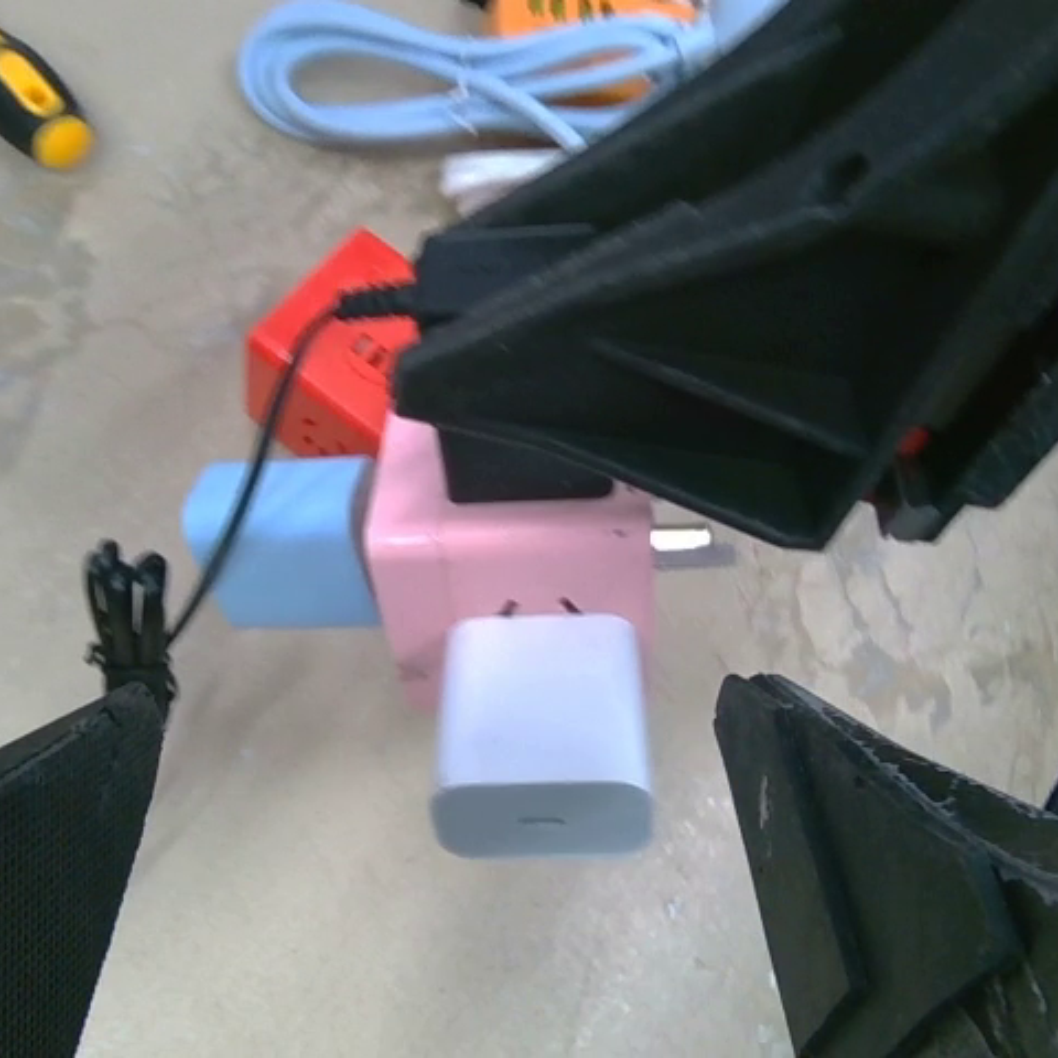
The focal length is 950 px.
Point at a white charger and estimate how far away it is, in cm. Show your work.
Pixel: (543, 739)
Edges: (542, 616), (542, 856)
Apparent span = 856 - 616 = 240 px
Actual span ≈ 4.7 cm
Depth = focal length · actual span / apparent span = 950 · 4.7 / 240 = 18.6 cm
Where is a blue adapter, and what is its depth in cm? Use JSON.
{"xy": [274, 545], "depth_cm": 21.9}
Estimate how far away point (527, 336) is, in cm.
15.4
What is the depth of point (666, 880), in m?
0.325
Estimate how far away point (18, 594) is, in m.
0.302
